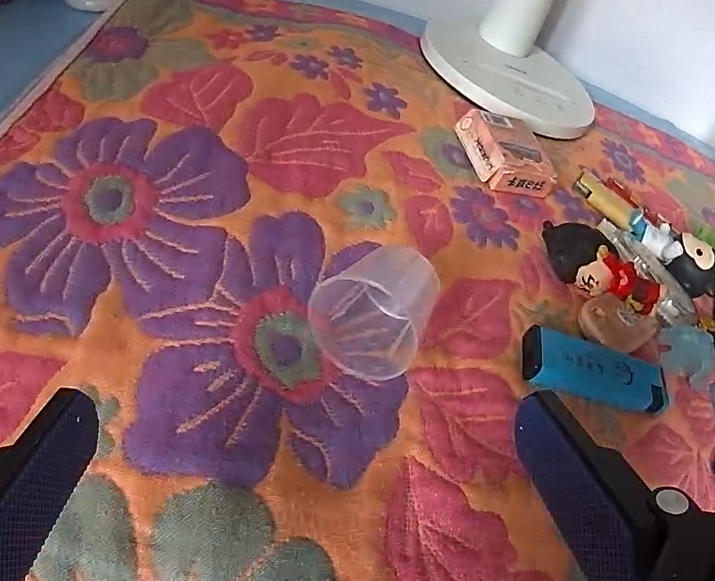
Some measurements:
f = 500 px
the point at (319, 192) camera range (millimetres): 226
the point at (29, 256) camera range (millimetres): 157
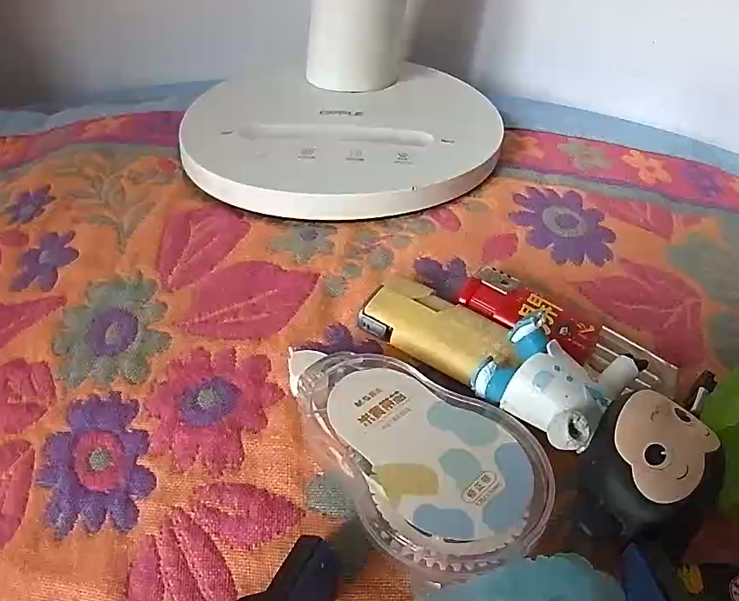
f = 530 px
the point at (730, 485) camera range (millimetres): 114
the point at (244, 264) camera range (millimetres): 188
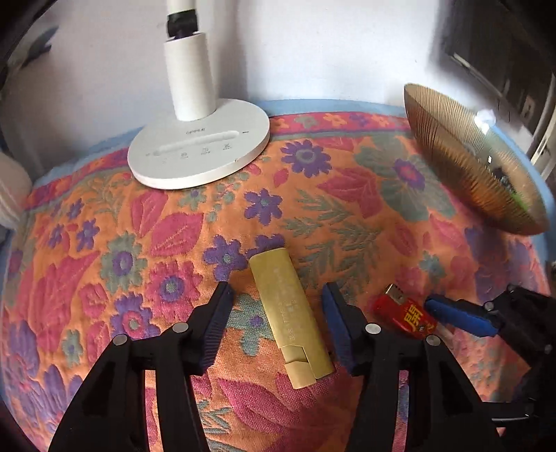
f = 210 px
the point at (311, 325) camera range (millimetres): 101
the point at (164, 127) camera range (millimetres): 198
